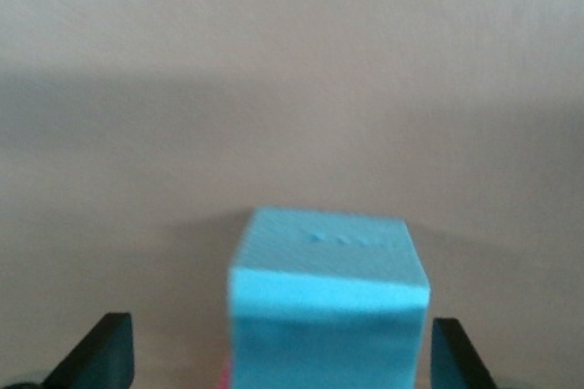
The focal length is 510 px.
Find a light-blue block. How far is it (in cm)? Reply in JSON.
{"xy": [330, 291], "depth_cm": 15.1}
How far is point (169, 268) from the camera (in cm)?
21.3
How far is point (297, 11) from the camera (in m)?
0.190
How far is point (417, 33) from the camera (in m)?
0.191
